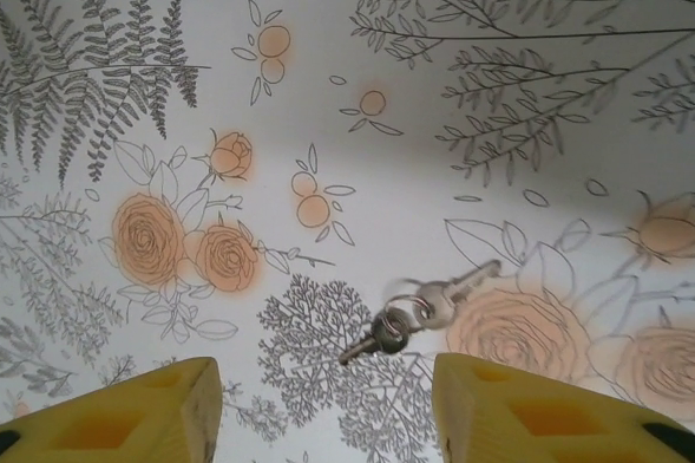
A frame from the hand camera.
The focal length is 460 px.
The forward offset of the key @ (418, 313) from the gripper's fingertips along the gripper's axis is 51 millimeters.
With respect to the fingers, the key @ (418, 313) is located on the right.
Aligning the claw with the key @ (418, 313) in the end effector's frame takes 31 millimeters to the right and 26 millimeters down.
